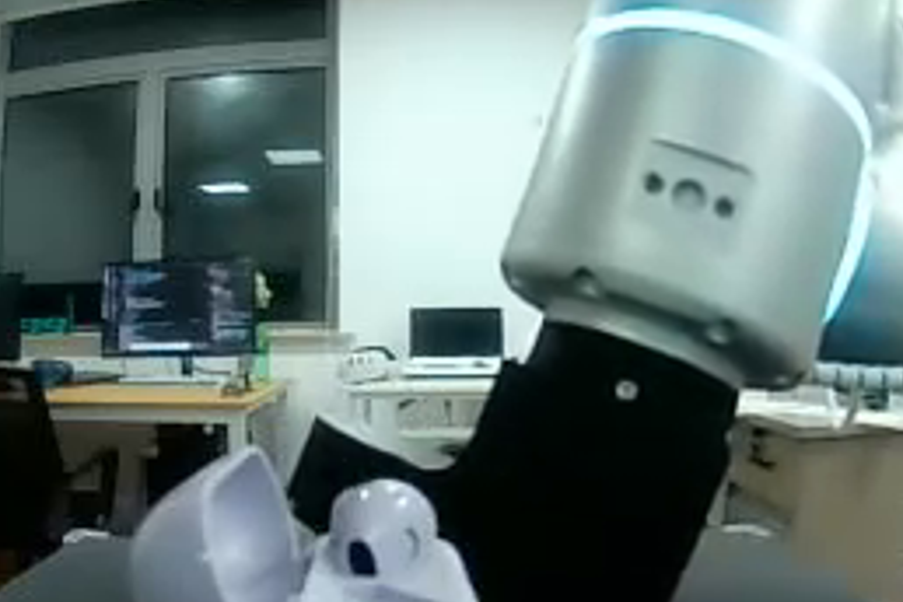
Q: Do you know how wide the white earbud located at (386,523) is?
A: 0.6 inches.
